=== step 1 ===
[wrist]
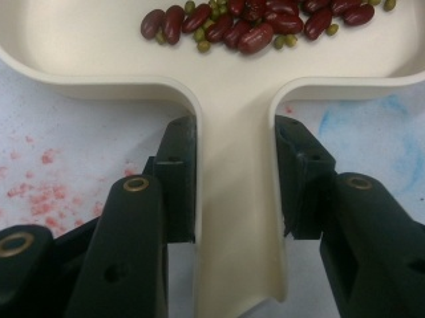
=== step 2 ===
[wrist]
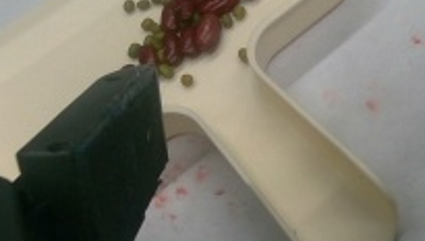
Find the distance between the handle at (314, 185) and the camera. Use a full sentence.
By my estimate, the handle at (314, 185) is 13.5 cm from the camera.
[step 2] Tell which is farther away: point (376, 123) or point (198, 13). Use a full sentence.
Checking point (376, 123) against point (198, 13), the farther from the camera turns out to be point (198, 13).
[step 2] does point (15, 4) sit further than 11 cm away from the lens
Yes
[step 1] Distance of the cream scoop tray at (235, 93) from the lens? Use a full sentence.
The cream scoop tray at (235, 93) has a depth from the camera of 10.8 cm.
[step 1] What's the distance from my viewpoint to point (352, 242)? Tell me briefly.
The camera's distance to point (352, 242) comes out to 6.0 cm.
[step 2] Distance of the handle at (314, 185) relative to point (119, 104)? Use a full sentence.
A straight line from point (119, 104) to the handle at (314, 185) would be 6.9 cm long.
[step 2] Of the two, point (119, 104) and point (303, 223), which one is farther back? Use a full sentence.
When point (119, 104) and point (303, 223) are compared by camera distance, the farther is point (303, 223).
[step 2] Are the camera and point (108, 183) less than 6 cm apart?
No
